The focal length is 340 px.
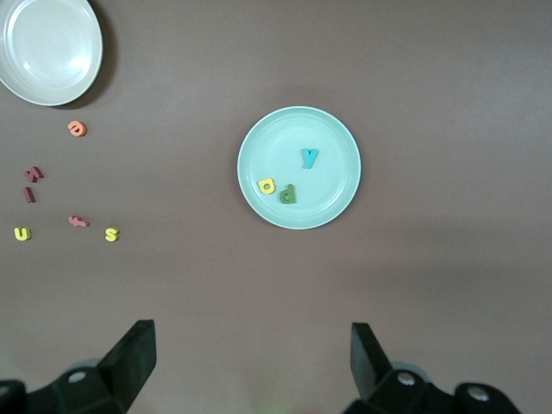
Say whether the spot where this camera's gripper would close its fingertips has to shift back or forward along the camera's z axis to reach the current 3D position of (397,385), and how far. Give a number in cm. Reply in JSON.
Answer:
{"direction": "back", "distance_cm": 6.2}

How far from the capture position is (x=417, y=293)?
591 mm

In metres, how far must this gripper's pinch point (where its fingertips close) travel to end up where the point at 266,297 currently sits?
0.465

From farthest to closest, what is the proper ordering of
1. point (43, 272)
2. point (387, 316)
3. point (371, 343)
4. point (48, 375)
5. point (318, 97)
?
point (48, 375) → point (43, 272) → point (387, 316) → point (318, 97) → point (371, 343)

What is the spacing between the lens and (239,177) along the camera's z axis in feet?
1.790

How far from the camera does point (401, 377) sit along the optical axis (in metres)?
0.104

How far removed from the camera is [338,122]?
52.2 cm

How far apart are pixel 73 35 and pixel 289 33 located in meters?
0.356

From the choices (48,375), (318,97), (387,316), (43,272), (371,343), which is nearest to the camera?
(371,343)

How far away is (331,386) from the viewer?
0.644 m

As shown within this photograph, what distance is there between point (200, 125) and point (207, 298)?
0.317 m

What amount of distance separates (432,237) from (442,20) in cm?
34.3

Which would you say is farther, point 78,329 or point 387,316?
point 78,329

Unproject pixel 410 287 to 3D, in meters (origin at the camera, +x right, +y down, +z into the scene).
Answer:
(0.234, 0.141, 0.590)

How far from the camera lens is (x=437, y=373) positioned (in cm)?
61.8

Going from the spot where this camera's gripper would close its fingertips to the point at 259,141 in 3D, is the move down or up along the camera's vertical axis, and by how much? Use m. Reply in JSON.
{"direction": "up", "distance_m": 0.169}

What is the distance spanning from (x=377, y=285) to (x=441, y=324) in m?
0.139

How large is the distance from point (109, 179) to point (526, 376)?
32.99 inches

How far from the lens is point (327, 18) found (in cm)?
51.5

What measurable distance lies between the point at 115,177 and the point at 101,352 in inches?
14.34

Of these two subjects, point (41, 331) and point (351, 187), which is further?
point (41, 331)

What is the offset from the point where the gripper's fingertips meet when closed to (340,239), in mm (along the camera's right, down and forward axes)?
(119, -6, 419)

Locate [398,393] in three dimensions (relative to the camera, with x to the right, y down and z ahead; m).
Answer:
(0.035, 0.055, 0.098)

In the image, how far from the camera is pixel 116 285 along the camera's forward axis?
63.9 centimetres

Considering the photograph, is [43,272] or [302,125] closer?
[302,125]

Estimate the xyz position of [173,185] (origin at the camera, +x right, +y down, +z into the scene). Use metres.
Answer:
(-0.184, -0.040, 0.588)

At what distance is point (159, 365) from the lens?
667 millimetres
